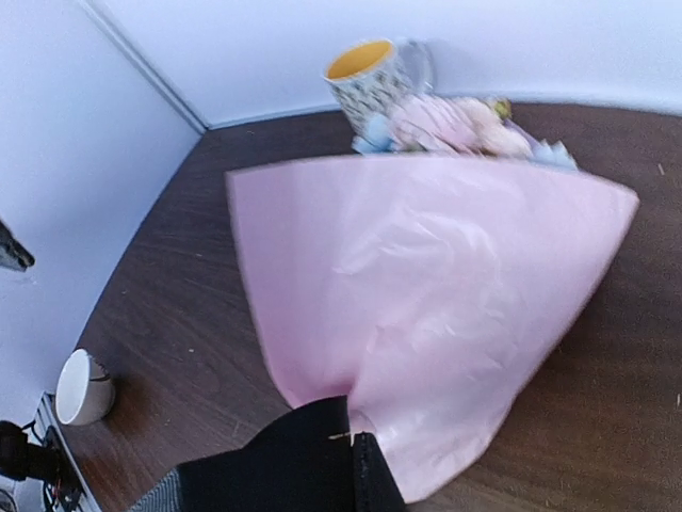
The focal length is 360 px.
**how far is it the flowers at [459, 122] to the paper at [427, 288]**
about 13.8cm

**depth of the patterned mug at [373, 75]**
about 33.2cm

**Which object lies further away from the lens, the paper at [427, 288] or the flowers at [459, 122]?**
the flowers

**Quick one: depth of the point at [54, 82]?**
about 50.0cm

